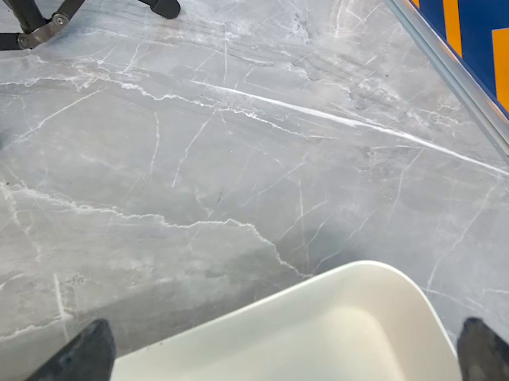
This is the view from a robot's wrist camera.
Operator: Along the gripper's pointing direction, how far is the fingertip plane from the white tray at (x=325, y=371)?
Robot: ~3.6 cm.
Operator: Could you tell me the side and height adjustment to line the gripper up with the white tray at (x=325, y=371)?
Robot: 1.7 cm to the right, 7.3 cm down.
